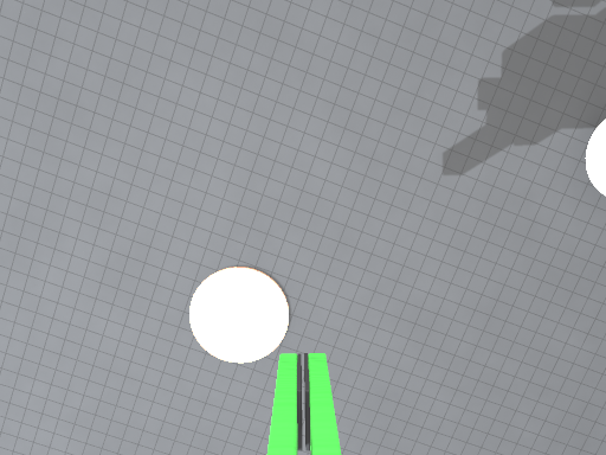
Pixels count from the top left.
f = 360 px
* **the coaster @ (239, 314) z-depth:** 0.366m
* **the spot at pixel (255, 242) camera depth:** 0.361m
* **distance camera to the spot at pixel (458, 392):** 0.385m
* **distance from camera to the spot at pixel (354, 316):** 0.373m
